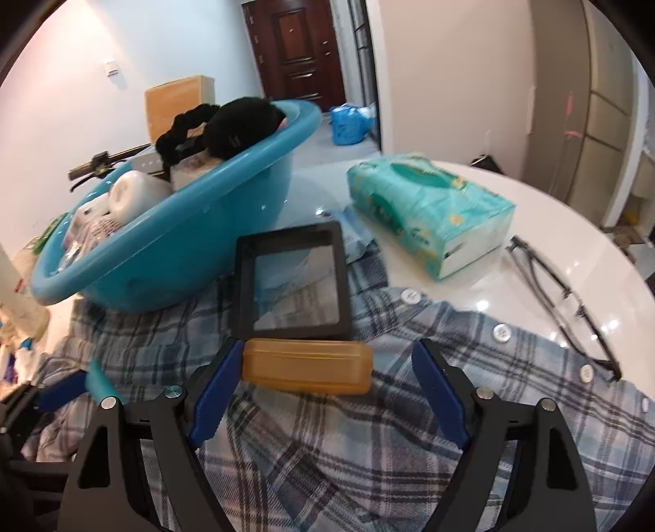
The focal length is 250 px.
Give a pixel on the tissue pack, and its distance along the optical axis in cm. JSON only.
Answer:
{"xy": [430, 205], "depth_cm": 14.9}

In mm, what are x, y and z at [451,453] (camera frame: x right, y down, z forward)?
(59, 86, 86)

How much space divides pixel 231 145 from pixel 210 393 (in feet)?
0.44

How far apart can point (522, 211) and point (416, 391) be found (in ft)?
0.72

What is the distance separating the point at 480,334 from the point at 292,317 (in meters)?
0.12

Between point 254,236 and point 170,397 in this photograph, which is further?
point 254,236

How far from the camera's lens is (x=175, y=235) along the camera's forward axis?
0.12 m

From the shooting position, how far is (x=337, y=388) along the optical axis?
0.317 ft

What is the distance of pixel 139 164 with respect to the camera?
0.486 feet

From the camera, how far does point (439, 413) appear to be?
0.07m

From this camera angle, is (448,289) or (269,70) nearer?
(448,289)

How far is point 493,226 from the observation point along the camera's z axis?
14.9cm

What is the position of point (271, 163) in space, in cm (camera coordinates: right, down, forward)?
(-2.9, -5.8, 12.2)

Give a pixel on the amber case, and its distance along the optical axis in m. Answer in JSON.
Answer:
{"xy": [307, 366], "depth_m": 0.098}

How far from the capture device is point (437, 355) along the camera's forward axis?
8.6cm

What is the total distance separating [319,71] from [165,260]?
12.768 feet

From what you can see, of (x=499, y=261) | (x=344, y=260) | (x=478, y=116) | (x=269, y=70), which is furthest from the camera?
(x=269, y=70)

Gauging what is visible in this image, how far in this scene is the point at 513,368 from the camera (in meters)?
0.11

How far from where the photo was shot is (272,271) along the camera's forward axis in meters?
0.16
